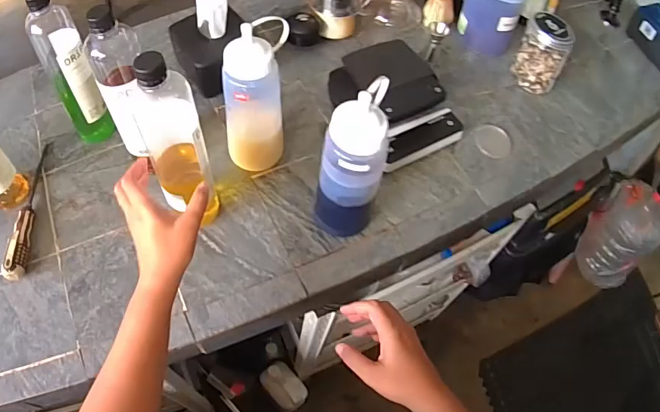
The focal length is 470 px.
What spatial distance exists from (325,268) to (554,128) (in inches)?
19.72

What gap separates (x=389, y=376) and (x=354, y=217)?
0.209 metres

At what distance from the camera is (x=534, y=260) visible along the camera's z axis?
1.189 metres

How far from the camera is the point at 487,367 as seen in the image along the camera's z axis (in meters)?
1.485

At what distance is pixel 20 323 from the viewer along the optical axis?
1.654ft

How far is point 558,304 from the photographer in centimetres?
160.6

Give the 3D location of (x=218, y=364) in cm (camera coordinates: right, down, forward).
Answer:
(-30.0, 45.1, 123.1)

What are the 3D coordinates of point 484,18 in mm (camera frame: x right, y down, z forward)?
(307, -341, 793)

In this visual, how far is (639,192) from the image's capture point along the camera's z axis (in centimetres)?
134.9

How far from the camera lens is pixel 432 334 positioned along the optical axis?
1545 millimetres

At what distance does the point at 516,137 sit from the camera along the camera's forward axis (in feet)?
2.437

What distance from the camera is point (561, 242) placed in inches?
48.99

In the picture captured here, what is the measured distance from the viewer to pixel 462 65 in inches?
32.49

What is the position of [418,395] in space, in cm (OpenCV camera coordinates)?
(9.3, 18.1, 41.9)
